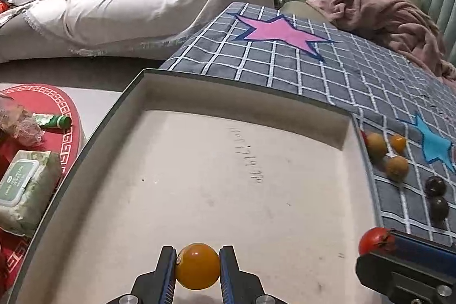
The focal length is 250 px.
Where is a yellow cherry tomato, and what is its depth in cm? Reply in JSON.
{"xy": [197, 266], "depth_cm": 11.1}
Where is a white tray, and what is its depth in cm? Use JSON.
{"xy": [248, 94], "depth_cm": 22.0}
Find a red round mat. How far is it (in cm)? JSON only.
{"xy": [48, 102], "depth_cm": 57.3}
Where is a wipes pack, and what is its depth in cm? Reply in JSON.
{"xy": [26, 187], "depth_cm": 34.7}
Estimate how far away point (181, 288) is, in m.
0.144
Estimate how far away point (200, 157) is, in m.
0.202
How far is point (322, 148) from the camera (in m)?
0.215
